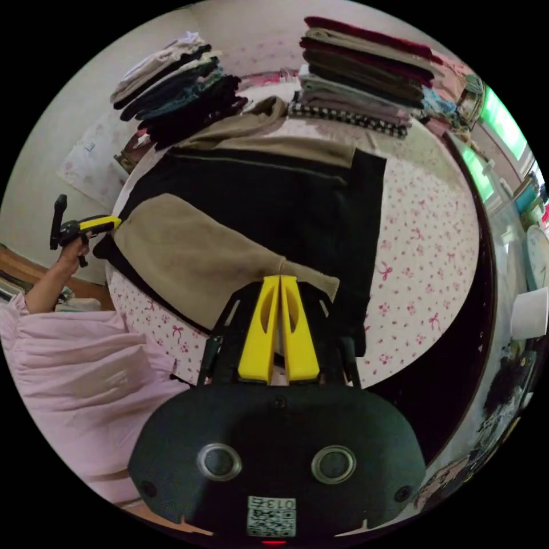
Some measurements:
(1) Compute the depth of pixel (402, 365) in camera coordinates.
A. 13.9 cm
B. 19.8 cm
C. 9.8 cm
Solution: B
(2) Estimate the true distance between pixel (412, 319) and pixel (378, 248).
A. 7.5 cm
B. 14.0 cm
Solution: B
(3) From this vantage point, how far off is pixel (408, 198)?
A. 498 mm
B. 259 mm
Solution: B
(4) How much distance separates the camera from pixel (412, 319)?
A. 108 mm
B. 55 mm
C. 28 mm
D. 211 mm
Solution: D
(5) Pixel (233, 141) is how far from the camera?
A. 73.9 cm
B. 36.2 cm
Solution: B
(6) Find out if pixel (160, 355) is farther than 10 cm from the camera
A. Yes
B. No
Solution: A
